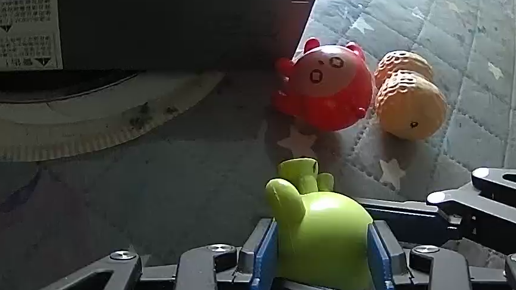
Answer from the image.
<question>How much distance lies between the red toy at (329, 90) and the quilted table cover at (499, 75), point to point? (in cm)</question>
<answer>around 24.6 cm</answer>
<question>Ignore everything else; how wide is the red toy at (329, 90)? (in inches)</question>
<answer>around 2.1 in</answer>
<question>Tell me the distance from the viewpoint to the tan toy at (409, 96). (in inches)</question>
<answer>around 10.5 in</answer>
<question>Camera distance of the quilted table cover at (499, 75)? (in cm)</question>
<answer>around 41.3 cm</answer>
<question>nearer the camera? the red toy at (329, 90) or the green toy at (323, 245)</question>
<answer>the green toy</answer>
